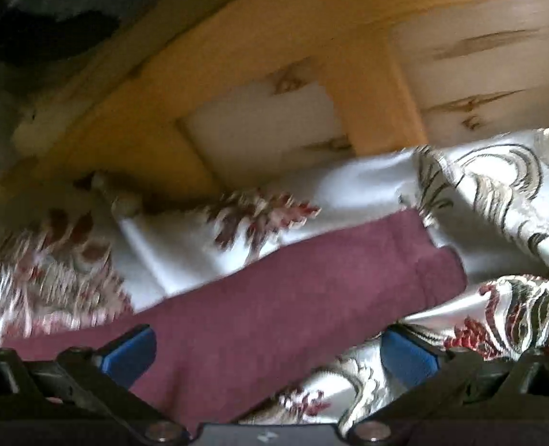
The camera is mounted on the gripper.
**Question:** Which is closer: the spot at pixel (x=77, y=97), the spot at pixel (x=405, y=111)?
**Answer:** the spot at pixel (x=405, y=111)

**Question:** Measure the spot at pixel (x=545, y=368) to the spot at pixel (x=109, y=238), straight line. (in centimetres)
**Answer:** approximately 27.9 cm

**Question:** quick q: the spot at pixel (x=545, y=368) under 4 cm from the cam? (Y/N)
**Answer:** N

